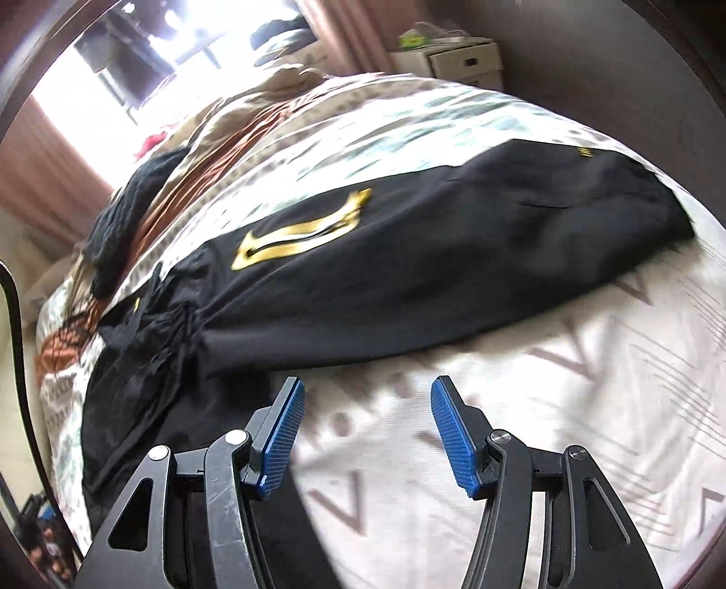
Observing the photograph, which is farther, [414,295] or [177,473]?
[414,295]

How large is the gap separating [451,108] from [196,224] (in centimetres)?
53.6

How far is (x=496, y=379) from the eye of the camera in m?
0.156

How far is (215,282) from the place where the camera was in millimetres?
329

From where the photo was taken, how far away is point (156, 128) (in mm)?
974

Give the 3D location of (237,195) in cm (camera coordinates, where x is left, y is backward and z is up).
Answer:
(24.3, -46.9, 22.4)

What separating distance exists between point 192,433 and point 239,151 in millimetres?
651

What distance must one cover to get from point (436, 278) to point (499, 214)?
0.242ft

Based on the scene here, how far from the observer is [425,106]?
377 millimetres

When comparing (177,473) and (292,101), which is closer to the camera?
(177,473)

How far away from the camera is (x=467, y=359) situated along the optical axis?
171 mm

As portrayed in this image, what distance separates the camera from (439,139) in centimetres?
31.3

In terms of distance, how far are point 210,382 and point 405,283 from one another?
0.660 ft

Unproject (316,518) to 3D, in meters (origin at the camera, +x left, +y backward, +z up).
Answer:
(0.033, -0.154, -0.143)

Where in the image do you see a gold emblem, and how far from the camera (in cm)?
(302, 234), 29.7 cm

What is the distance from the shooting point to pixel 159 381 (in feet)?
0.833

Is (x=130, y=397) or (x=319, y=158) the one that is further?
(x=319, y=158)

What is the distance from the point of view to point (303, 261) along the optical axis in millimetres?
226
